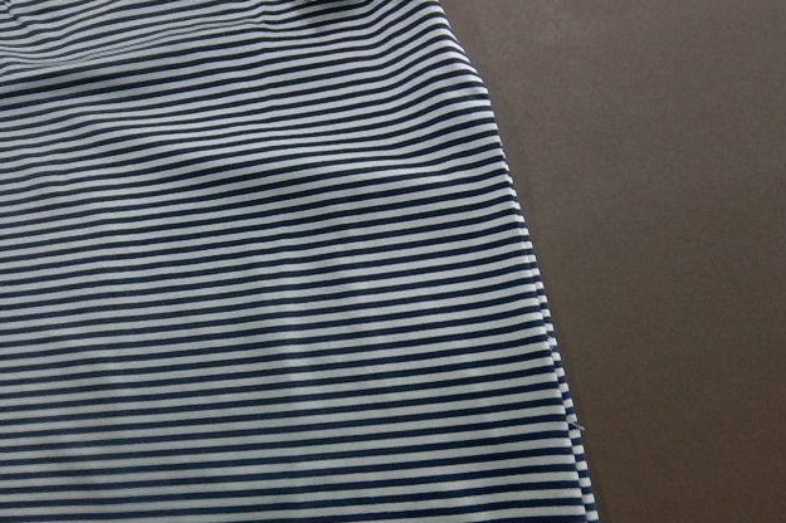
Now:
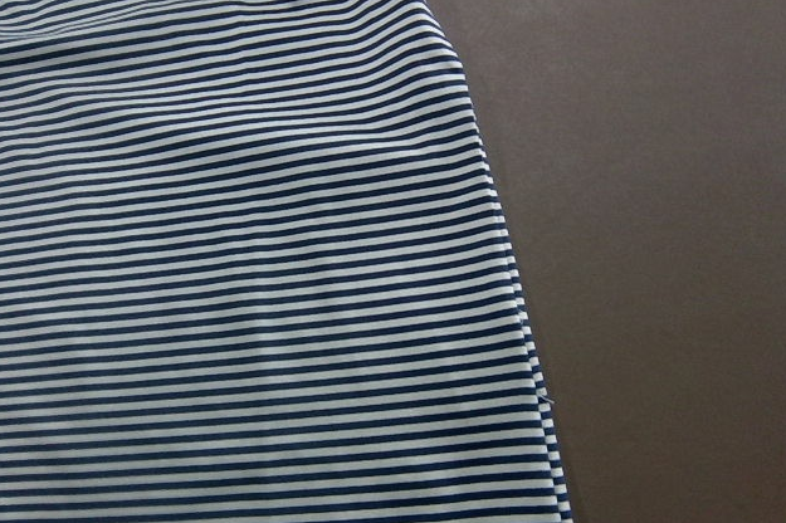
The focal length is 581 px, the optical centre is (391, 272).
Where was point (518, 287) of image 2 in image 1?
[547, 313]
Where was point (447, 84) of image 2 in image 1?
[473, 110]
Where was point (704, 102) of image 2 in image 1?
[731, 126]
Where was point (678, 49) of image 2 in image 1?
[704, 73]
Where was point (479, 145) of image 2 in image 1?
[506, 170]
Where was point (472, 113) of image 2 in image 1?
[498, 139]
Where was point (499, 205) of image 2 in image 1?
[527, 231]
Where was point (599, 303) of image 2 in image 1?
[628, 329]
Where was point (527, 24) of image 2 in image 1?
[552, 48]
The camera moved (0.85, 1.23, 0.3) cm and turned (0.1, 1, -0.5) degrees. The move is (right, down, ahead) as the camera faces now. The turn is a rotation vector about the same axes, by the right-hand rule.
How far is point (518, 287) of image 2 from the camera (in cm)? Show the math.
Same point in image 1: (547, 313)
Lens distortion: small
Corrected for the turn = (547, 313) rotated by (-0.1, -1, 0.5) degrees = (536, 315)
Disparity in y = 315 - 287 = 28 px
Pixels from centre = 315 - 272 = 43 px
Depth = (focal length * move down - pixels from centre * move ahead) / disparity = (581 * 1.23 - 43 * 0.3) / 28 = (714.63 - 12.9) / 28 = 701.73 / 28 = 25.1 cm
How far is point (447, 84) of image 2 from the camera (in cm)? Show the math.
Same point in image 1: (473, 110)
Lens distortion: small
Corrected for the turn = (473, 110) rotated by (-0.1, -1, 0.5) degrees = (464, 112)
Disparity in y = 112 - 84 = 28 px
Pixels from centre = 112 - 272 = -160 px
Depth = (focal length * move down - pixels from centre * move ahead) / disparity = (581 * 1.23 - (-160) * 0.3) / 28 = (714.63 - (-48)) / 28 = 762.63 / 28 = 27.2 cm
